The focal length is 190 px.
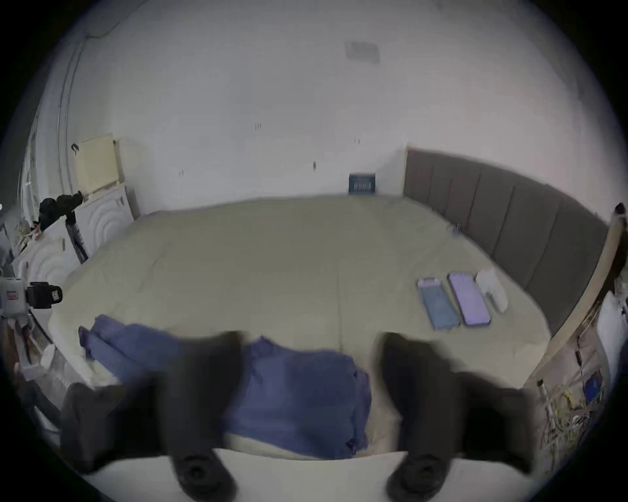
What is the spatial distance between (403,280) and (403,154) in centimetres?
96.6

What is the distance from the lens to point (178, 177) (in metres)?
1.04

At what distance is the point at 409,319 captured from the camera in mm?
365

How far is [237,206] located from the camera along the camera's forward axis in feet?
3.72

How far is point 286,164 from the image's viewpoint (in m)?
1.06

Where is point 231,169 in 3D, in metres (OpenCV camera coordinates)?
(-0.537, -0.529, 1.054)

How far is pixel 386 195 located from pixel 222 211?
1.07 metres

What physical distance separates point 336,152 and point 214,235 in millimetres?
841

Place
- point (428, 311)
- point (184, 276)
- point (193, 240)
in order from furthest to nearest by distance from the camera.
point (193, 240)
point (184, 276)
point (428, 311)

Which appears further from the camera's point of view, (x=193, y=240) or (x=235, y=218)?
(x=235, y=218)

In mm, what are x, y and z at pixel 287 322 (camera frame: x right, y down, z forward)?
(-56, 147, 367)

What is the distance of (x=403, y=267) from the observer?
1.743 feet

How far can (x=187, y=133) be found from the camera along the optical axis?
2.966ft

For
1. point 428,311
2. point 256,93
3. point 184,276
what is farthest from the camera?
point 256,93

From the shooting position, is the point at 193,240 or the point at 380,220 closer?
the point at 193,240

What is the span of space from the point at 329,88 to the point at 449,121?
0.88 m

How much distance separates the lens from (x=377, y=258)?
58.4 cm

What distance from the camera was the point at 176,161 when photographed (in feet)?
3.23

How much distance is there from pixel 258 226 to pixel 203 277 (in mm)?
406

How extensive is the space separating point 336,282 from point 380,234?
0.37 meters

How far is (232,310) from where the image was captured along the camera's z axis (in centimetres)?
38.2

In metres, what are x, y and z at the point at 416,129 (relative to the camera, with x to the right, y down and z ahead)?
(0.682, -0.812, 0.941)

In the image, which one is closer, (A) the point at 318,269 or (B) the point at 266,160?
(A) the point at 318,269
